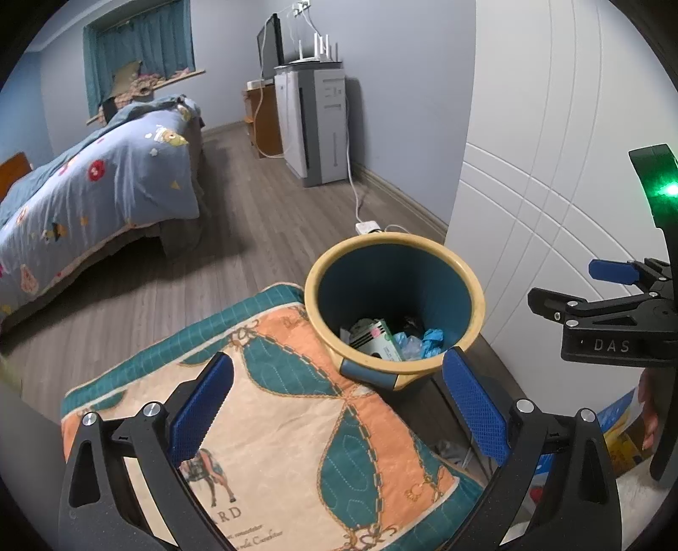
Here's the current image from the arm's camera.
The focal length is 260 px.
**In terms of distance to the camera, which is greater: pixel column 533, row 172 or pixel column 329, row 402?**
pixel column 533, row 172

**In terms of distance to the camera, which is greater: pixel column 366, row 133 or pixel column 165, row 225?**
pixel column 366, row 133

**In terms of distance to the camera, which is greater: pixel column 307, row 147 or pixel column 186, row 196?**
pixel column 307, row 147

